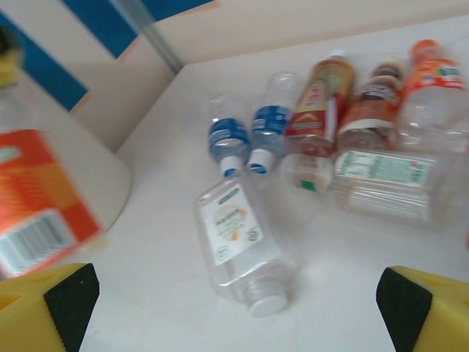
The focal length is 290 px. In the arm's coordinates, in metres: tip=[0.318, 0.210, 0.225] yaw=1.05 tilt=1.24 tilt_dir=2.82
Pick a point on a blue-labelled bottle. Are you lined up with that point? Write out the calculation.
Blue-labelled bottle: pixel (229, 141)
Spot straight below the gripper: below the image
Gap right in the image ≈ -0.098 m
Gap up in the image ≈ 0.272 m
Image right, in the arm's axes = (cos(yaw), sin(yaw)) = (cos(1.05), sin(1.05)) = (0.498, 0.867)
Image up, in the arm's axes = (-sin(yaw), cos(yaw)) = (-0.867, 0.498)
Move = gap right * image right + gap up * image up = -0.098 * (0.498, 0.867) + 0.272 * (-0.867, 0.498) = (-0.285, 0.050) m
Goal = tip + move = (0.318, 0.210) + (-0.285, 0.050) = (0.033, 0.260) m
Length of the move = sqrt((-0.285)^2 + 0.050^2) = 0.289 m
Lined up (within 0.02 m)? 0.289 >= 0.02, so no
